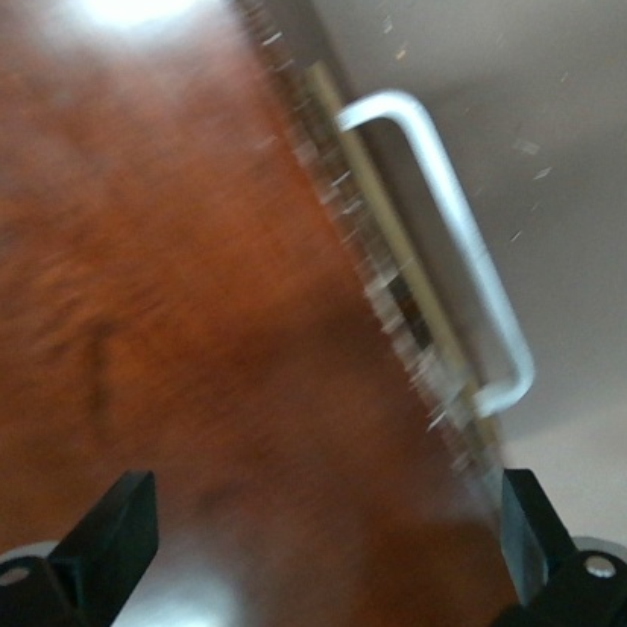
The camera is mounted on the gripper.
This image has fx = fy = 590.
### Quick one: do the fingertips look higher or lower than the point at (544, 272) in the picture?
lower

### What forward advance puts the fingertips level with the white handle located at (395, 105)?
0.092 m

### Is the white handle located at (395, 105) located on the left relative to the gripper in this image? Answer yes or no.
no

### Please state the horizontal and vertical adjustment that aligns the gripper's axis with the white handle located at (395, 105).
right 0.022 m, up 0.124 m

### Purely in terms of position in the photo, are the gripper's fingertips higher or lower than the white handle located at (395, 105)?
lower

